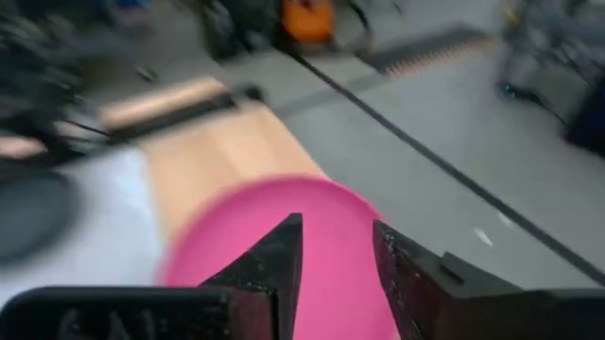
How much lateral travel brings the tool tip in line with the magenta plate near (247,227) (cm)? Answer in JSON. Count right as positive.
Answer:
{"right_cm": -6.3}
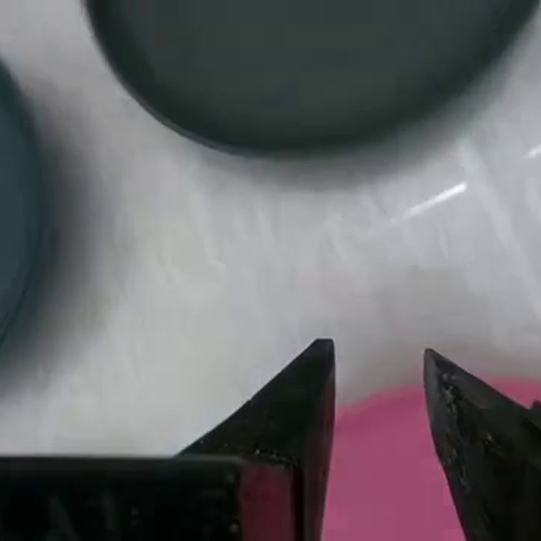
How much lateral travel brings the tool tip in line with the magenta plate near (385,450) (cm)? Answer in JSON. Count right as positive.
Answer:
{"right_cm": 1.3}
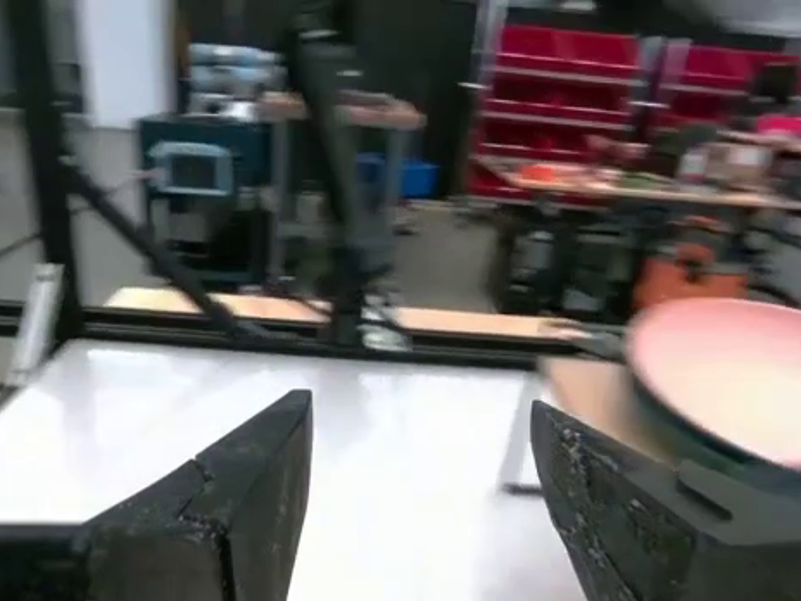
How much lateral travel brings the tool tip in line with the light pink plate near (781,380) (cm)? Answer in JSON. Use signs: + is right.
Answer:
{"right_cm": 28.3}
